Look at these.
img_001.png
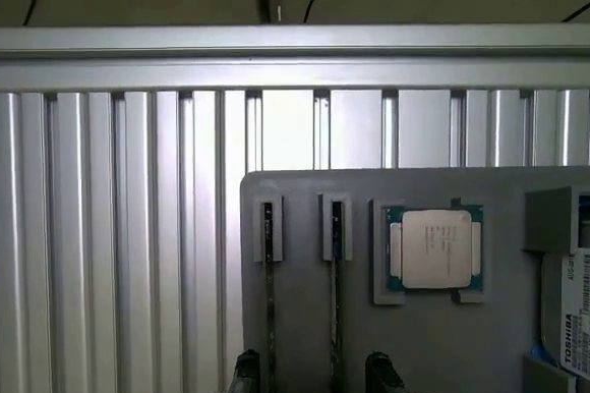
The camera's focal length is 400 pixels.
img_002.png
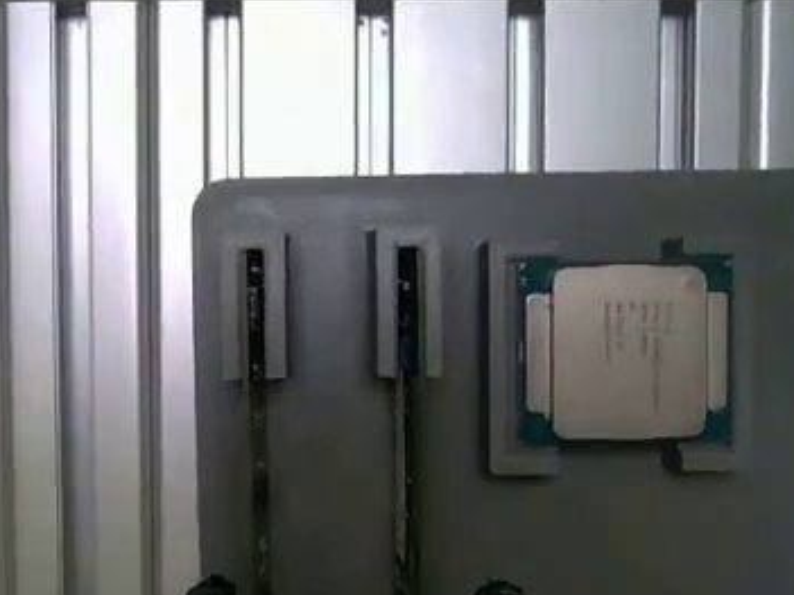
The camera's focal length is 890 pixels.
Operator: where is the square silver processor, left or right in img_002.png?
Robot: right
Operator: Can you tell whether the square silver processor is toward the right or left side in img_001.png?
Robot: right
